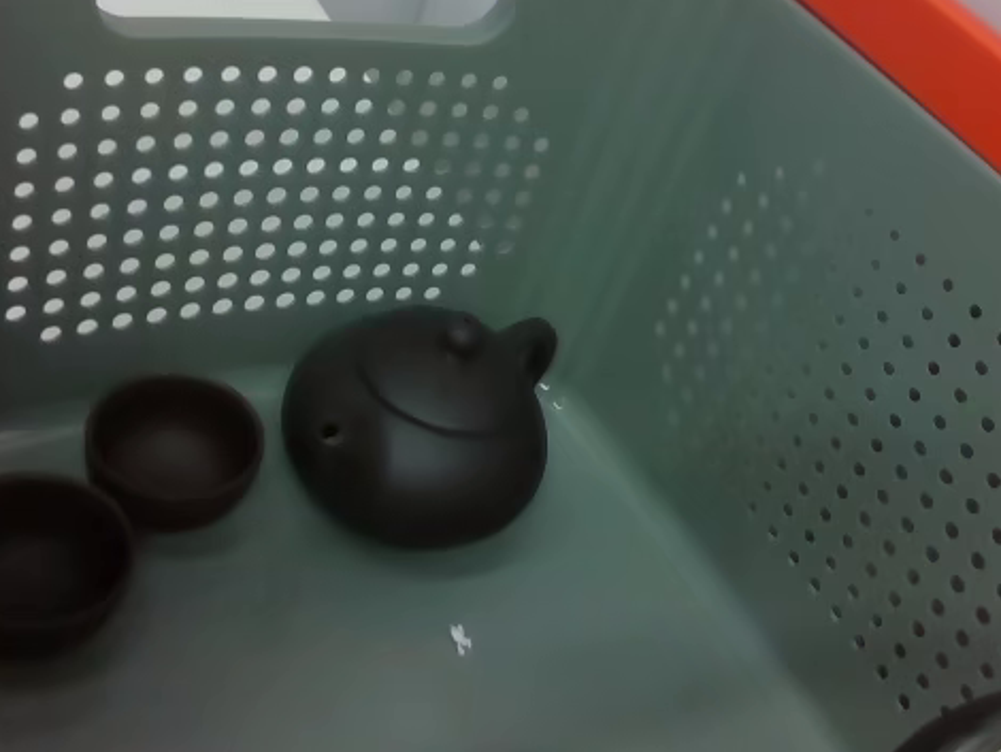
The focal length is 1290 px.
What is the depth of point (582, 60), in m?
0.37
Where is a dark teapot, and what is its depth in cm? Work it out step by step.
Position in the image: (420, 433)
Edge pixels: (281, 417), (546, 437)
Apparent size = sqrt((546 - 281)^2 + (437 - 417)^2) = 266 px
Real size: about 7.9 cm
Depth = focal length * real size / apparent size = 1290 * 7.9 / 266 = 38.3 cm
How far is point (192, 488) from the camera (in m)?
0.36
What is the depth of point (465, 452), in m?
0.36
